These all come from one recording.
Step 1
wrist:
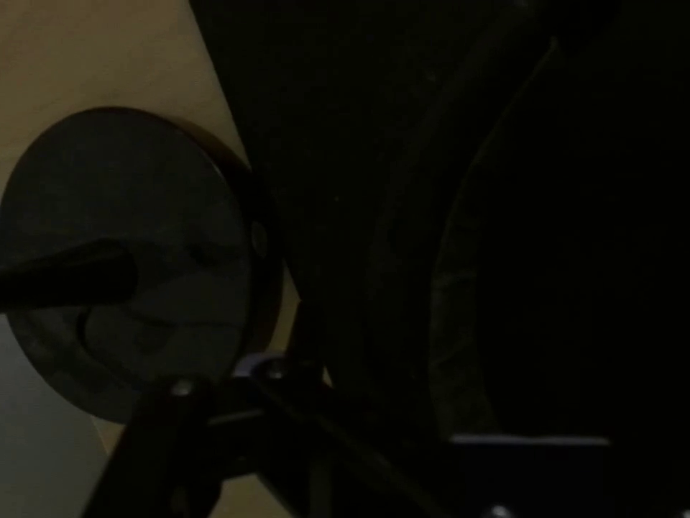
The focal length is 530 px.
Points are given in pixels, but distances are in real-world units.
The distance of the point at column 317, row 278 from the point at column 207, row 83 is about 8.0 cm.
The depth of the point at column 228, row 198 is 18.0 cm.
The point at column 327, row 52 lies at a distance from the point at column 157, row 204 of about 7.9 cm.
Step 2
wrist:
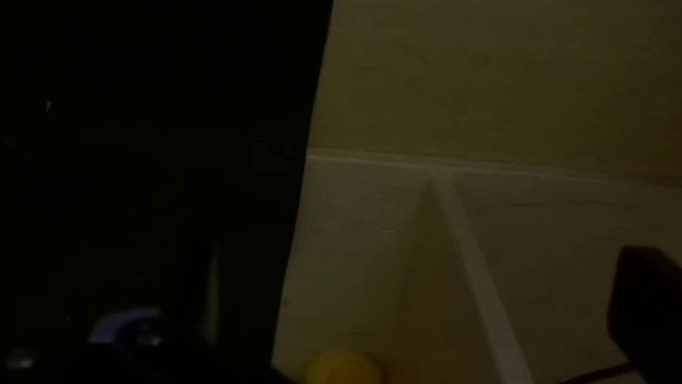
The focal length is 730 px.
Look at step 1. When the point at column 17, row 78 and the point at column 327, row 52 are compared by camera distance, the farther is the point at column 17, row 78.
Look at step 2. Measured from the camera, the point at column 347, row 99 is 54.8 cm away.
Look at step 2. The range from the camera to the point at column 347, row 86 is 54.2 cm.
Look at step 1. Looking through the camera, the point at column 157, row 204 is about 18.8 cm away.
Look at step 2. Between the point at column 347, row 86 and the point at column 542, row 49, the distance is 14.2 cm.
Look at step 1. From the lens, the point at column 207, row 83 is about 19.2 cm away.
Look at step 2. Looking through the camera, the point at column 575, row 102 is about 56.1 cm away.
